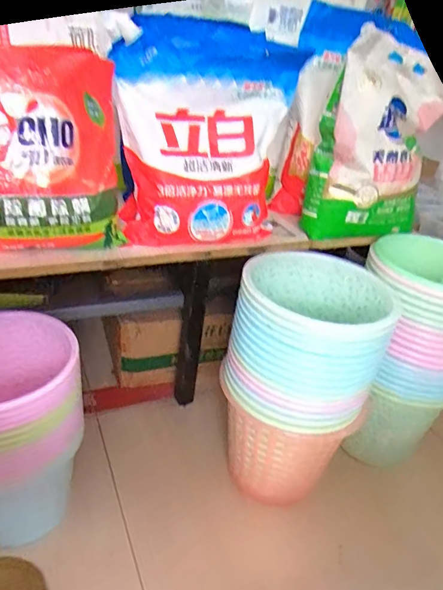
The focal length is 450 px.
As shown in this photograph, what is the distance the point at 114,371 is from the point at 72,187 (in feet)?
1.754

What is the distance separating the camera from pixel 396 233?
953 mm

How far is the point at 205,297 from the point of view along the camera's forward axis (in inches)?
39.45

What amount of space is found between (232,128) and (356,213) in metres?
0.291

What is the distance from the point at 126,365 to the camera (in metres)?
1.099

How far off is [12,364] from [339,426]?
0.574 meters

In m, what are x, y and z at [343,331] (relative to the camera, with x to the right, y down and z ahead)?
(0.191, 0.058, 0.712)

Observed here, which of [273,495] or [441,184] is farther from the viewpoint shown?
[441,184]

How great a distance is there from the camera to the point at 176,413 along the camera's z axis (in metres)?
1.086

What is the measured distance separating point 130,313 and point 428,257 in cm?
64.2

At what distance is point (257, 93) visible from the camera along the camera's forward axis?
30.85 inches

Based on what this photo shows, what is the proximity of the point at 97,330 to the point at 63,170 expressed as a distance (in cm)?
40.5

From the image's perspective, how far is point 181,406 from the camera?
1102 millimetres

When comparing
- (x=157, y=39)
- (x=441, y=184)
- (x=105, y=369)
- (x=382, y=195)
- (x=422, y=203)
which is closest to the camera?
(x=157, y=39)

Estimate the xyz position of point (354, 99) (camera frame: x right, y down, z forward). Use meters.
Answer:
(0.236, -0.346, 0.804)

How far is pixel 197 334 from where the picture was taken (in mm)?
1068

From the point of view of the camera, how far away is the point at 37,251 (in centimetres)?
71.9

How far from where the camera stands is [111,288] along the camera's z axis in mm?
1164

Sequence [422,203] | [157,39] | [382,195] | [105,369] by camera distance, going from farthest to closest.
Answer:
[422,203]
[105,369]
[382,195]
[157,39]

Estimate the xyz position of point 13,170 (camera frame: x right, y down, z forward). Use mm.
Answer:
(-303, -182, 664)

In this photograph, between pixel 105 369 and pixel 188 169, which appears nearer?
pixel 188 169

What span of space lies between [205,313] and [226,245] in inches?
10.46

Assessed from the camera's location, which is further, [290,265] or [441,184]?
[441,184]
